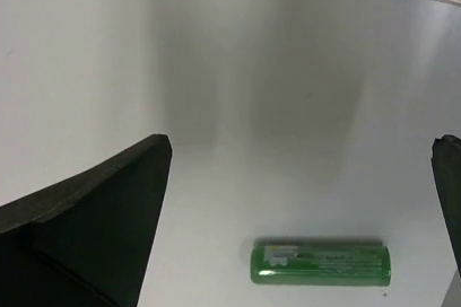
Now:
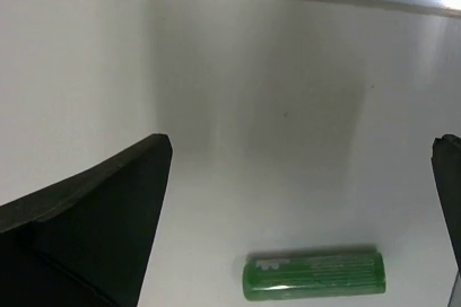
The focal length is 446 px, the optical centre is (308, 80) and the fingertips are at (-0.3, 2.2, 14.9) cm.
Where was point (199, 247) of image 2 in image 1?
[207, 229]
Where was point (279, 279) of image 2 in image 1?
[286, 265]
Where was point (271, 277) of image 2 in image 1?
[278, 262]
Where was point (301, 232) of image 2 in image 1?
[305, 219]
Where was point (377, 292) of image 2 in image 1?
[382, 285]
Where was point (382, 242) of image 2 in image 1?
[387, 235]
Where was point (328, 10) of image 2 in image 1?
out of view
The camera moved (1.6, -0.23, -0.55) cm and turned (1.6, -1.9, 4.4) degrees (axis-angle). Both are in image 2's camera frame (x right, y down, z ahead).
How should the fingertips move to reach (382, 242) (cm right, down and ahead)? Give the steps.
Match in image 1: (387, 235)
Lens distortion: small
Corrected for the turn = (387, 235) rotated by (-1.6, 1.9, -4.4) degrees = (416, 243)
Parallax in x = 416 − 382 = 34 px
Pixels from centre = 416 − 308 = 108 px
Depth = (focal length × move right − pixels from centre × move ahead) / parallax = (446 × 1.6 − 108 × (-0.55)) / 34 = (713.6 − (-59.4)) / 34 = 773 / 34 = 22.7 cm
Right of the camera = (x − centre x) × depth / focal length = (382 − 308) × 22.7 / 446 = 3.8 cm
Down from the camera = (y − centre y) × depth / focal length = (242 − 80) × 22.7 / 446 = 8.2 cm
From the fingertips = (right, down, depth) − fingertips = (3.8, 8.2, 22.7) − (-0.3, 2.2, 14.9) = (4.1, 6.0, 7.8) cm
If I closed now, would that point be between the fingertips? no
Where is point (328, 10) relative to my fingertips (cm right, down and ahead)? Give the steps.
Match in image 1: out of view, so can't triangulate
Depth ≈ 18.4 cm
Right of the camera = (x − centre x) × depth / focal length = (328 − 308) × 18.4 / 446 = 0.8 cm
Down from the camera = (y − centre y) × depth / focal length = (10 − 80) × 18.4 / 446 = -2.9 cm
From the fingertips = (right, down, depth) − fingertips = (0.8, -2.9, 18.4) − (-0.3, 2.2, 14.9) = (1.1, -5.1, 3.5) cm
If I closed now, would that point be between the fingertips? no
